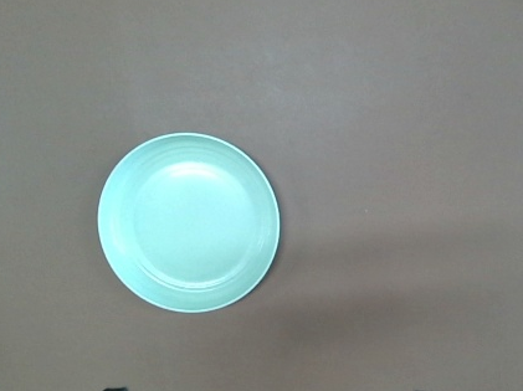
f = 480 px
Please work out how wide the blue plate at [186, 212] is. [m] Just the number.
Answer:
0.197
